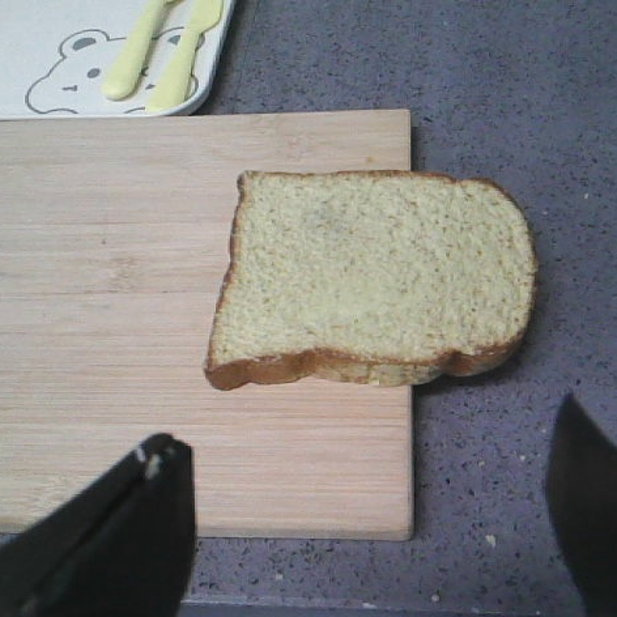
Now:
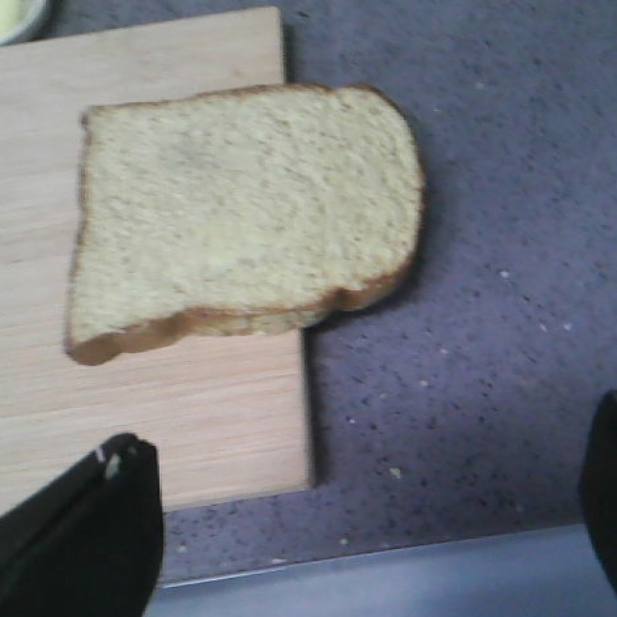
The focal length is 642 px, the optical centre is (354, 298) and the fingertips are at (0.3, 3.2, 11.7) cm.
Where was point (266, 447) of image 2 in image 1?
[370, 489]
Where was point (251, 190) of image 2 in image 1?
[380, 255]
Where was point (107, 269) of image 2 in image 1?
[249, 306]
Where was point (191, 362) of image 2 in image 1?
[310, 400]
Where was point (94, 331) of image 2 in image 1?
[233, 356]
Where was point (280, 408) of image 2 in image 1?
[386, 454]
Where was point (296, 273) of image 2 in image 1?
[415, 332]
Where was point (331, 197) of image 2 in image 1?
[451, 270]
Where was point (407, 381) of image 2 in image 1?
[506, 453]
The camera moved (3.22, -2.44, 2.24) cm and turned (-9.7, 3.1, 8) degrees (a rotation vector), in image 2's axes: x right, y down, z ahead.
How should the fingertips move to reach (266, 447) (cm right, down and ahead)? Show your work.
Same point in image 1: (370, 489)
Lens distortion: small
Corrected for the turn = (370, 489) rotated by (9.7, -3.1, -8) degrees = (353, 374)
Disparity in x = 353 - 266 = 87 px
Pixels from centre = 353 - 354 = -1 px
Depth = (focal length * move right - pixels from centre * move ahead) / disparity = (642 * 3.22 - (-1) * 2.24) / 87 = (2067.24 - (-2.24)) / 87 = 2069.48 / 87 = 23.8 cm
Right of the camera = (x - centre x) * depth / focal length = (266 - 354) * 23.8 / 642 = -3.3 cm
Down from the camera = (y - centre y) * depth / focal length = (447 - 298) * 23.8 / 642 = 5.5 cm
Offset = (right, down, depth) - fingertips = (-3.3, 5.5, 23.8) - (0.3, 3.2, 11.7) = (-3.6, 2.3, 12.1) cm
If I closed now, would that point be between the fingertips? no
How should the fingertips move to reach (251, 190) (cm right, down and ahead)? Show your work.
Same point in image 1: (380, 255)
Lens distortion: small
Corrected for the turn = (380, 255) rotated by (9.7, -3.1, -8) degrees = (331, 143)
Disparity in x = 331 - 251 = 80 px
Pixels from centre = 331 - 354 = -23 px
Depth = (focal length * move right - pixels from centre * move ahead) / disparity = (642 * 3.22 - (-23) * 2.24) / 80 = (2067.24 - (-51.52)) / 80 = 2118.76 / 80 = 26.5 cm
Right of the camera = (x - centre x) * depth / focal length = (251 - 354) * 26.5 / 642 = -4.3 cm
Down from the camera = (y - centre y) * depth / focal length = (190 - 298) * 26.5 / 642 = -4.5 cm
Offset = (right, down, depth) - fingertips = (-4.3, -4.5, 26.5) - (0.3, 3.2, 11.7) = (-4.6, -7.7, 14.8) cm
If I closed now, would that point be between the fingertips? no
